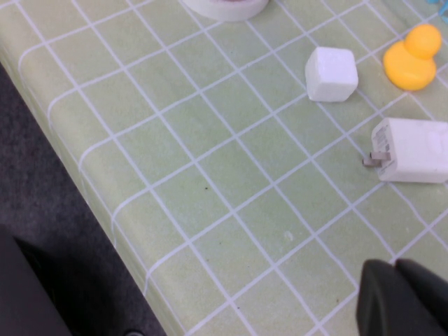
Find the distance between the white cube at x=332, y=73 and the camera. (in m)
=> 0.338 metres or so.
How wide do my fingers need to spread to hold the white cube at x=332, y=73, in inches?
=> Probably around 1.7 inches.
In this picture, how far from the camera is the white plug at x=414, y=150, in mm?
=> 321 millimetres or so.
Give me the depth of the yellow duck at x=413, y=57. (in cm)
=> Roughly 36.3 centimetres.
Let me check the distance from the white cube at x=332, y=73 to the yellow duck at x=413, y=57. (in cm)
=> The distance is about 8.2 centimetres.
